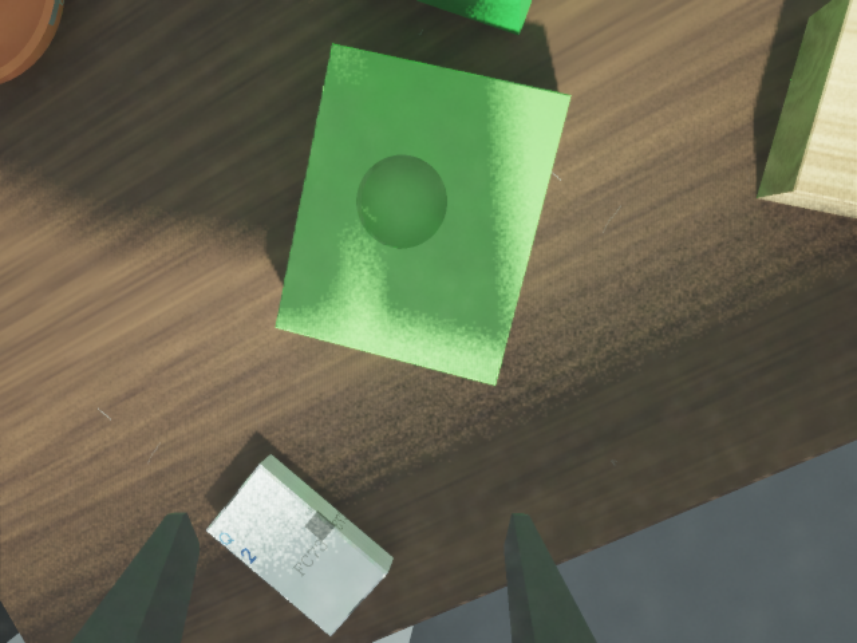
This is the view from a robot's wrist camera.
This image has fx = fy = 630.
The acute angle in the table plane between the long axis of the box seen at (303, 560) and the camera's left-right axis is 39 degrees.
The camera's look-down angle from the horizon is 80 degrees.
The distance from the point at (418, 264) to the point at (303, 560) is 11 cm.
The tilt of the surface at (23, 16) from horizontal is 0 degrees.
